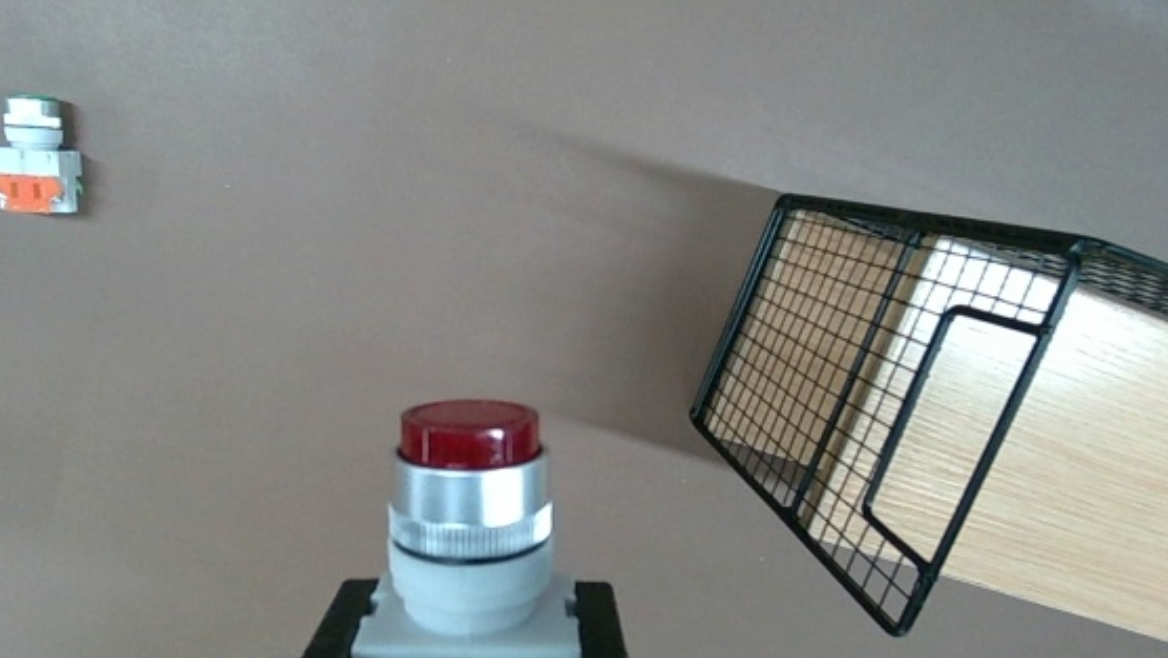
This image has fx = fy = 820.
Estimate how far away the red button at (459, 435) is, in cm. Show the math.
Real span ≈ 2.2 cm
Edges: (402, 435), (538, 435)
Apparent span = 538 - 402 = 136 px
Distance = focal length * real span / apparent span = 820 * 2.2 / 136 = 13.3 cm
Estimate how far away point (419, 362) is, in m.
0.512
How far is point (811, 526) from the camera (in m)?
0.383
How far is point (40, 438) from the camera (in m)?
0.502
